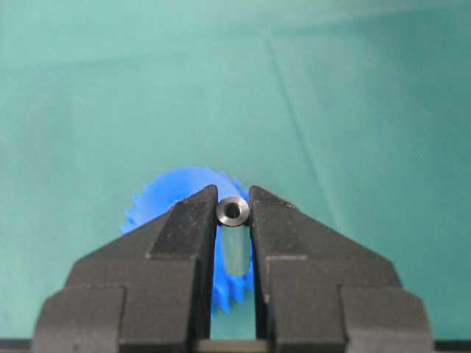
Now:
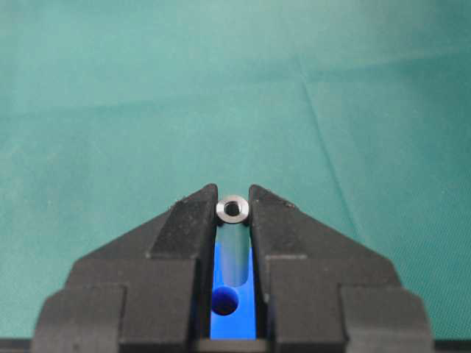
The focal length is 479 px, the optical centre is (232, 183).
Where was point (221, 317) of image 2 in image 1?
hidden
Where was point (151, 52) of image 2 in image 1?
[130, 15]
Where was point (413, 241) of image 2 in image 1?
[364, 174]
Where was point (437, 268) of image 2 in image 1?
[383, 195]
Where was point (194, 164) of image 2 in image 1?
[170, 112]
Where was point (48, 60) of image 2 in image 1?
[34, 22]
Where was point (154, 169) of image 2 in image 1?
[133, 117]
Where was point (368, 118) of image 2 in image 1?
[327, 70]
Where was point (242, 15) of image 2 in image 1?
out of view
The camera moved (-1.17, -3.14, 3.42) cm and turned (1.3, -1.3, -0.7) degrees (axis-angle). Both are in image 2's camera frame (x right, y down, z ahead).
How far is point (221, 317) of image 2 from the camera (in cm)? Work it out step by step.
Same point in image 1: hidden, so can't triangulate
Depth by eye ~ 21.1 cm
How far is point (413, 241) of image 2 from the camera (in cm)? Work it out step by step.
Same point in image 1: (364, 174)
Lens distortion: small
Without the rotation = (364, 174) rotated by (-1.3, 1.3, 0.7) degrees = (376, 187)
Parallax in y = 187 - 241 = -54 px
Pixels from centre = 187 - 183 = 4 px
Depth = (focal length * move down - pixels from centre * move ahead) / parallax = (479 * (-3.14) - 4 * 3.42) / (-54) = (-1504.06 - 13.68) / (-54) = -1517.74 / (-54) = 28.1 cm
